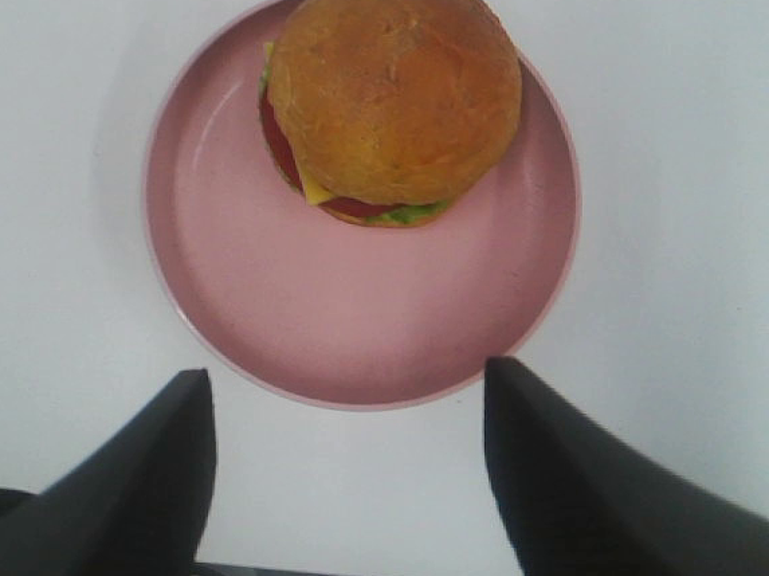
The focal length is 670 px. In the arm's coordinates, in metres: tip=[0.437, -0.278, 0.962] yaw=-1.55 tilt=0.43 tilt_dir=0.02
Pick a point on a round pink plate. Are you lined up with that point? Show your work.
Round pink plate: at (353, 326)
Where the gripper would land: (329, 324)
Error right in the picture ≈ 0.013 m
Error up in the picture ≈ -0.001 m
Picture right, in the arm's axes = (cos(yaw), sin(yaw)) = (cos(-1.55), sin(-1.55)) = (0.021, -1.000)
Picture up, in the arm's axes = (-sin(yaw), cos(yaw)) = (1.000, 0.021)
Move = error right · picture right + error up · picture up = 0.013 · (0.021, -1.000) + (-0.001) · (1.000, 0.021) = (-0.001, -0.013) m
New position = tip + move = (0.437, -0.278) + (-0.001, -0.013) = (0.436, -0.291) m
Length of the move = √((-0.001)² + (-0.013)²) = 0.013 m
Lined up (within 0.02 m)? 0.013 < 0.02, so yes
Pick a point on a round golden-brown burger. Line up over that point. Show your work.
Round golden-brown burger: at (392, 87)
Where the gripper would land: (329, 324)
Error right in the picture ≈ 0.023 m
Error up in the picture ≈ 0.094 m
Picture right, in the arm's axes = (cos(yaw), sin(yaw)) = (cos(-1.55), sin(-1.55)) = (0.021, -1.000)
Picture up, in the arm's axes = (-sin(yaw), cos(yaw)) = (1.000, 0.021)
Move = error right · picture right + error up · picture up = 0.023 · (0.021, -1.000) + 0.094 · (1.000, 0.021) = (0.094, -0.021) m
New position = tip + move = (0.437, -0.278) + (0.094, -0.021) = (0.531, -0.299) m
Length of the move = √(0.094² + (-0.021)²) = 0.096 m
Lined up to begin with (within 0.02 m)? 0.096 ≥ 0.02, so no
